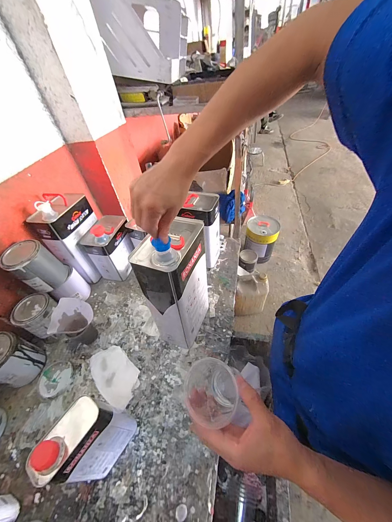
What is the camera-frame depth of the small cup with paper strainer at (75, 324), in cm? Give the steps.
Edge pixels: (50, 318), (97, 332)
True size parallel to the image plane ≈ 14.9 cm
Size in the image = √((97 - 50)² + (332 - 318)²) = 49 px
Focal length ≈ 210 px
Distance = focal length · true size / size in the image = 210 · 14.9 / 49 = 63.9 cm
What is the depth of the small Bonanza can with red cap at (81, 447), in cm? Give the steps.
Edge pixels: (107, 409), (37, 488)
True size parallel to the image plane ≈ 20.3 cm
Size in the image = √((107 - 37)² + (488 - 409)²) = 106 px
Distance = focal length · true size / size in the image = 210 · 20.3 / 106 = 40.2 cm
